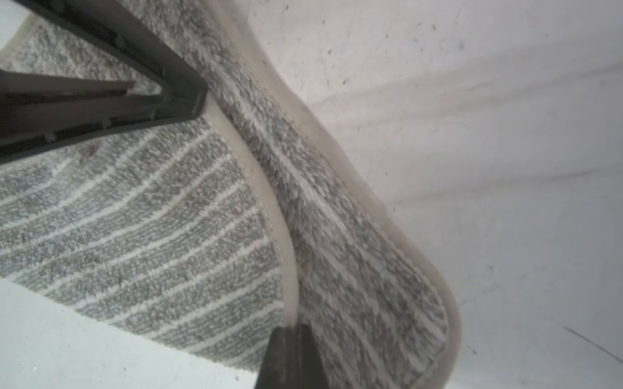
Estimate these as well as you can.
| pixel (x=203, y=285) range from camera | 125 millimeters. |
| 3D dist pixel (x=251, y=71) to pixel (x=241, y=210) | 55 millimeters. |
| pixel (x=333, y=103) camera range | 113 millimeters. |
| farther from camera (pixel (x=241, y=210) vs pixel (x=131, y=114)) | Pixel (x=241, y=210). |
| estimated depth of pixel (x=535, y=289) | 113 millimeters. |
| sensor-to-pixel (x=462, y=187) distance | 112 millimeters. |
